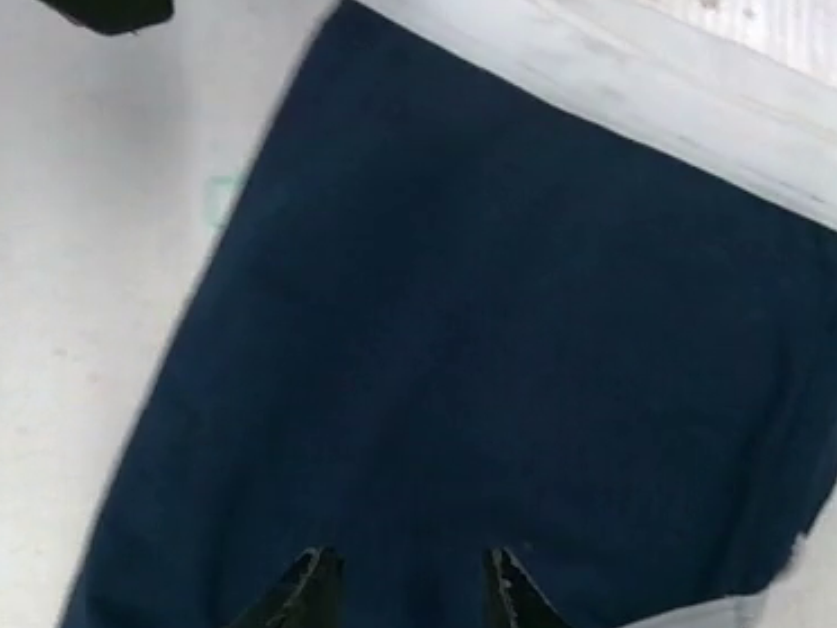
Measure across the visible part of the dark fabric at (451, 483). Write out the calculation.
Actual size ≈ 13.9 cm
Opposite edges: (168, 354), (706, 600)
Apparent size = sqrt((706 - 168)^2 + (600 - 354)^2) = 592 px
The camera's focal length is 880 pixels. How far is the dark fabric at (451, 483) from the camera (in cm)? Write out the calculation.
Depth = focal length * actual size / apparent size = 880 * 13.9 / 592 = 20.7 cm
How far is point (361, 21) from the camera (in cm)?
20.1
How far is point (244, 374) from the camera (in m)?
0.20
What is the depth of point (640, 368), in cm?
19.6
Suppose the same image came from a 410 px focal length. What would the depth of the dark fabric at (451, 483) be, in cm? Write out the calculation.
Depth = focal length * actual size / apparent size = 410 * 13.9 / 592 = 9.6 cm
